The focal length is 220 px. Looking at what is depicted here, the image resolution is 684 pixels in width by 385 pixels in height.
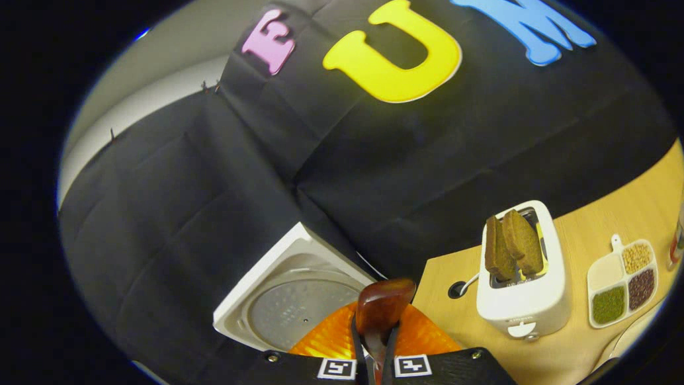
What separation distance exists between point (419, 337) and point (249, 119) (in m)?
0.833

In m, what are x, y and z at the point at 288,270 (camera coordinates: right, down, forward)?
(-0.061, 0.094, 0.212)

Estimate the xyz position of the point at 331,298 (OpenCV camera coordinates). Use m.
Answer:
(-0.017, 0.146, 0.234)

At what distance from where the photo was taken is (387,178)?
59.4 centimetres

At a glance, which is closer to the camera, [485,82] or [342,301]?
[342,301]

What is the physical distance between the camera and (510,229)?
20.3 centimetres

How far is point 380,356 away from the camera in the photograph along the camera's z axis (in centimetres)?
9.3

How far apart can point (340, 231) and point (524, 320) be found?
645mm

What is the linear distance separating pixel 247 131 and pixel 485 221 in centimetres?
86.4

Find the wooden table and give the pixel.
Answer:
[582,344]

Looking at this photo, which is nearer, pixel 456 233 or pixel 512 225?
pixel 512 225

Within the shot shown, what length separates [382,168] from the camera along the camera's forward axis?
59.1 centimetres

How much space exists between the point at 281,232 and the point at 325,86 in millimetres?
599

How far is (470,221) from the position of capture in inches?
20.14

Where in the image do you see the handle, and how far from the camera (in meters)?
(377, 308), 0.086 meters

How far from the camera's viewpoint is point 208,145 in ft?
2.610

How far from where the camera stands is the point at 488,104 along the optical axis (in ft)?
1.145

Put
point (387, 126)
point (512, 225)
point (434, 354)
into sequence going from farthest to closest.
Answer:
point (387, 126) > point (512, 225) > point (434, 354)

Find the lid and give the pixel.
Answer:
(291, 298)

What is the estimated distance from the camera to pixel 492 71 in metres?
0.302
